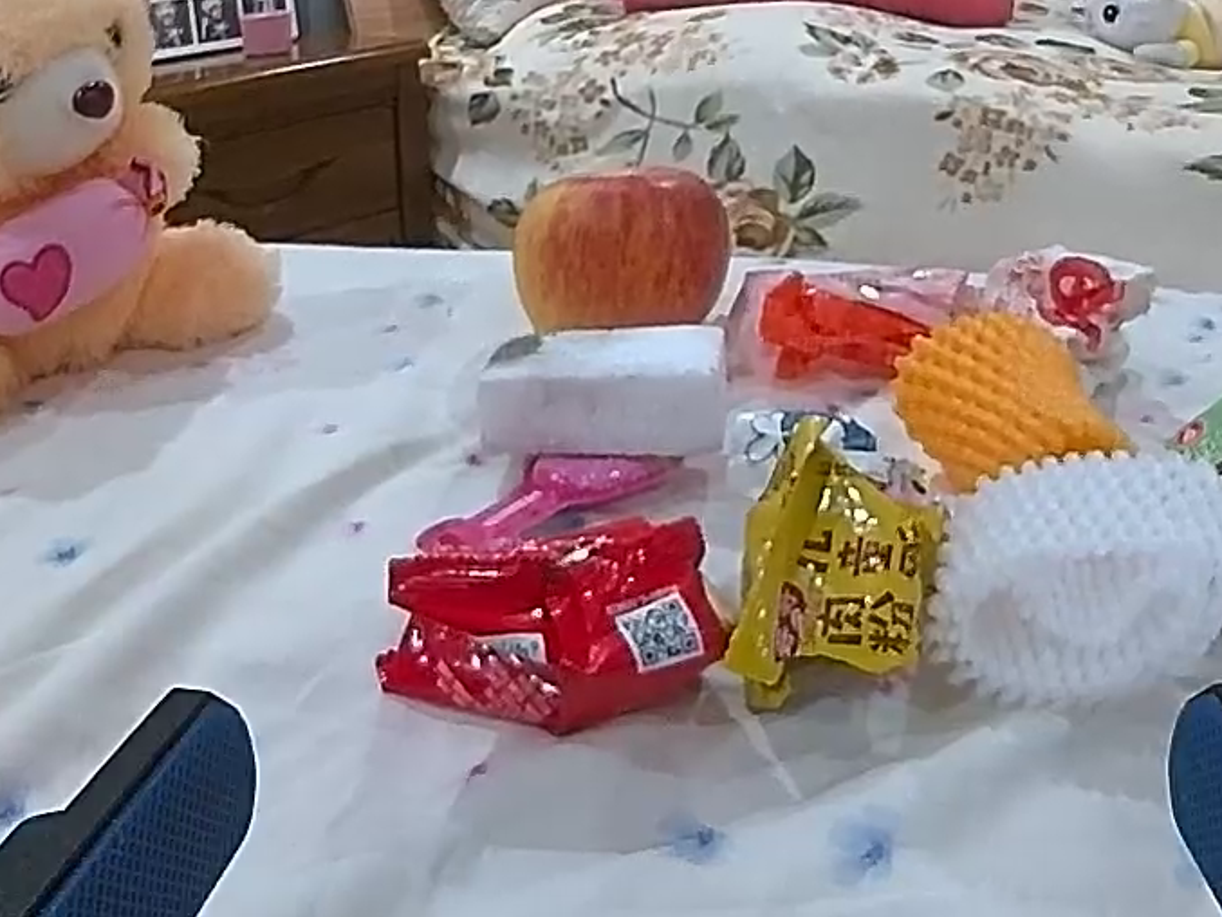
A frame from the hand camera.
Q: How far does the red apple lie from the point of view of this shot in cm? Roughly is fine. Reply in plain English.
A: From where the picture was taken, the red apple is about 43 centimeters away.
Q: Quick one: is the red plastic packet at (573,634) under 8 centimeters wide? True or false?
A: True
